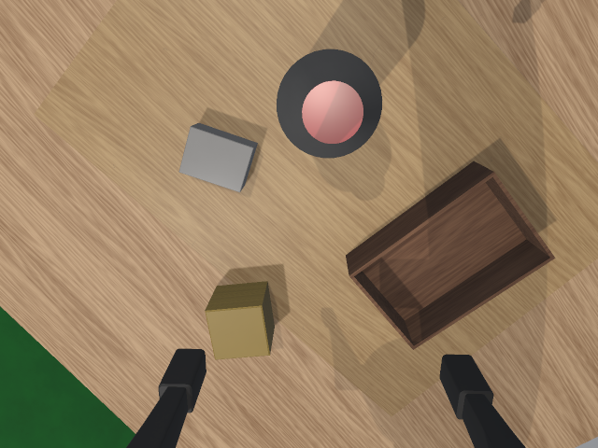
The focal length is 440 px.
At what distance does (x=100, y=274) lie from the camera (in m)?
0.463

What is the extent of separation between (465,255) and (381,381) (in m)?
0.170

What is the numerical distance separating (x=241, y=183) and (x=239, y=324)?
5.17 inches

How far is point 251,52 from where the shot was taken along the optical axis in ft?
1.275

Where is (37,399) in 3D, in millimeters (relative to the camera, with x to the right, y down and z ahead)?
(-332, 223, 564)

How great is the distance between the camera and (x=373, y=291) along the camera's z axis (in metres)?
0.426

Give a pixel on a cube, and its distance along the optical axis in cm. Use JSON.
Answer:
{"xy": [240, 320], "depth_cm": 41.2}

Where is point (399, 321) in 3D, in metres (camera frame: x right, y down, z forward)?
(0.099, 0.096, 0.438)

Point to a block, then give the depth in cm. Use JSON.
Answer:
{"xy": [218, 157], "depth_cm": 38.7}

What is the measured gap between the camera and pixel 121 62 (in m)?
0.395

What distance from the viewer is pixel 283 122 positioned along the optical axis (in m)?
0.270

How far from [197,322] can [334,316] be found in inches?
5.77

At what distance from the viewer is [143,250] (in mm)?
453

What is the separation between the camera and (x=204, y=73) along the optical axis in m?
0.395

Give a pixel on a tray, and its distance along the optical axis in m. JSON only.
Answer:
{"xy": [448, 255], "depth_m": 0.439}

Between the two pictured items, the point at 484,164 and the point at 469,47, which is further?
the point at 484,164

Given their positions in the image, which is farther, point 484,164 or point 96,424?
point 96,424

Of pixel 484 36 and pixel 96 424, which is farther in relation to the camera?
pixel 96 424

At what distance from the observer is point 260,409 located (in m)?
0.511

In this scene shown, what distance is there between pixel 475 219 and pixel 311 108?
27.1cm

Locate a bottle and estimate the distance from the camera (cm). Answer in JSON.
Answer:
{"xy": [329, 104], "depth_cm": 21.5}
